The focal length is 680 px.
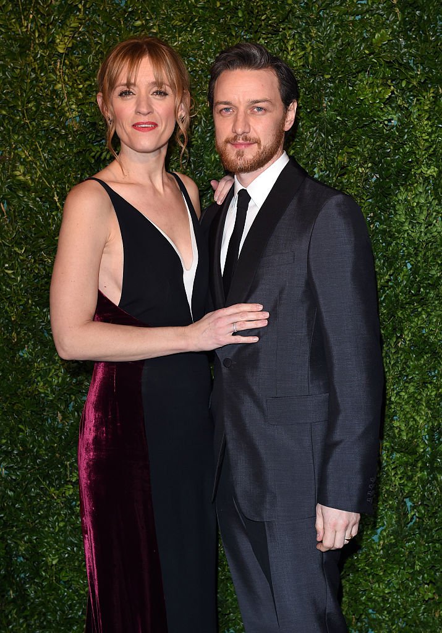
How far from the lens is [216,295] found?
239 centimetres

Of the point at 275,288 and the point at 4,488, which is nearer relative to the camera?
the point at 275,288

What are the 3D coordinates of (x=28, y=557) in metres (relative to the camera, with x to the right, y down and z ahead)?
(-0.97, 1.21, 3.40)

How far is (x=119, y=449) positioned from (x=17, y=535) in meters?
1.25

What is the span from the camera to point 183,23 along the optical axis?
120 inches

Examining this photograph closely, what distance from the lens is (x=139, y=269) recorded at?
2514 millimetres

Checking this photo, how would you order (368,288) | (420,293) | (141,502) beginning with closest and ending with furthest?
(368,288), (141,502), (420,293)

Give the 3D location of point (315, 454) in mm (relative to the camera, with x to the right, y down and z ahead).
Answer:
(309, 451, 2211)

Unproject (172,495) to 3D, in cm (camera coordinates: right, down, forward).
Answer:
(-18, 67, 252)

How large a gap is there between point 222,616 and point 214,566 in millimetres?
862

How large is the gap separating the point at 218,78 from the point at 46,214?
1174 mm

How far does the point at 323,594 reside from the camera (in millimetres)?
2246

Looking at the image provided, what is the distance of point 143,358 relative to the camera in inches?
97.8

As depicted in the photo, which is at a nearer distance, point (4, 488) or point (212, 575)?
point (212, 575)

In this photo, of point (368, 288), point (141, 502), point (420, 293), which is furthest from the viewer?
point (420, 293)

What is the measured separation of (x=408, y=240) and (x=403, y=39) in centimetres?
84

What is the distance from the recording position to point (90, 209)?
2.43 meters

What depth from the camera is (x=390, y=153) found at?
2934 mm

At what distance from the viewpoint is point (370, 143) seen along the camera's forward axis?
294cm

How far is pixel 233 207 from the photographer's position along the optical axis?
8.40 feet

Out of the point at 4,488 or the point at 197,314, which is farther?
the point at 4,488

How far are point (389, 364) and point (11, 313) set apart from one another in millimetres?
1806

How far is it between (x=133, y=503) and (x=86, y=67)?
1988 millimetres
